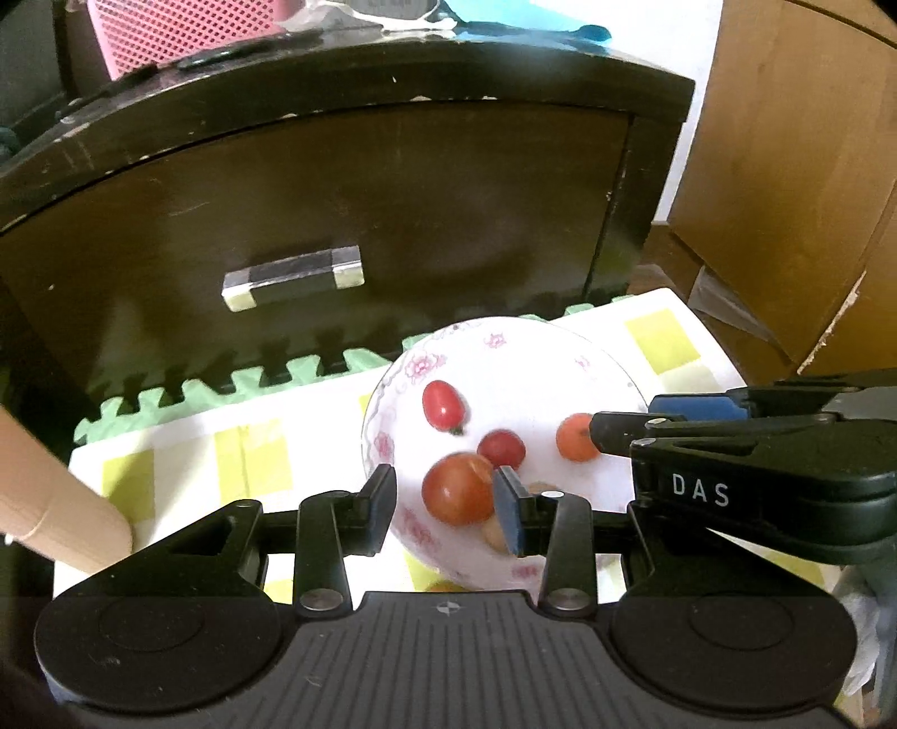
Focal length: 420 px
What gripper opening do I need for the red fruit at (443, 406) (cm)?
Probably around 3.0 cm.
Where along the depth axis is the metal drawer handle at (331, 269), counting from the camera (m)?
I'd estimate 0.244 m.
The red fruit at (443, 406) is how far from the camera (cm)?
It's 26.3 cm away.
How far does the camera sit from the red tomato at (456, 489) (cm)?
Close to 21.7 cm.
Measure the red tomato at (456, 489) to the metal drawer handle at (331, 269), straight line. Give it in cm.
About 14.9 cm apart.
